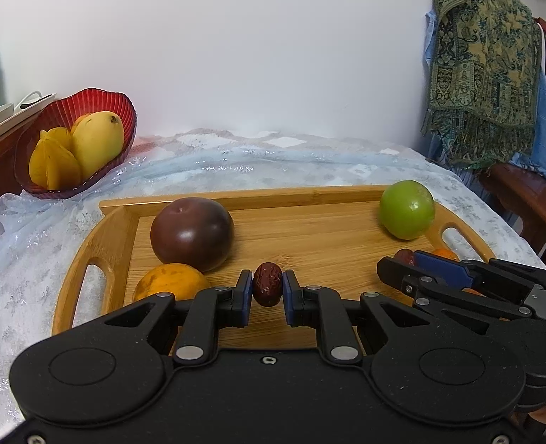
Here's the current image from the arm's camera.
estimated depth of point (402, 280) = 15.5 centimeters
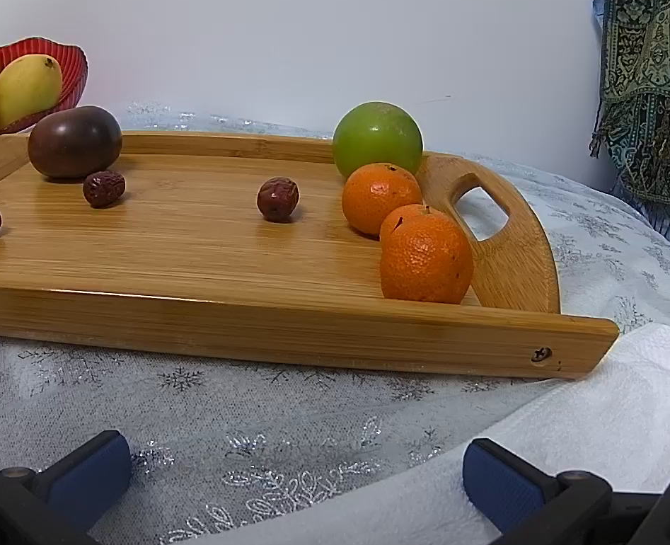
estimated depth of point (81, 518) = 9.2 centimeters
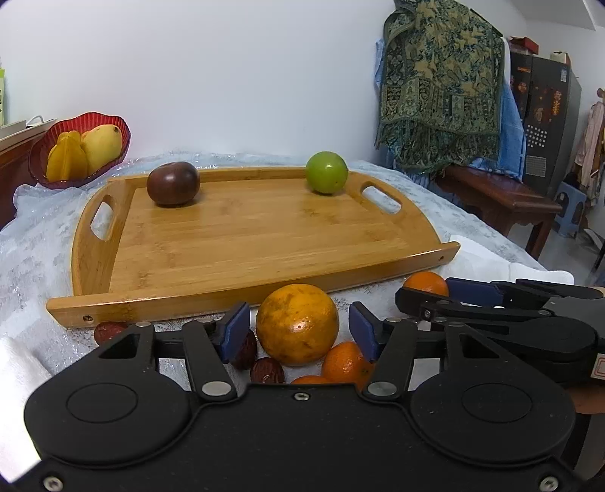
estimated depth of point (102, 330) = 14.2 centimeters
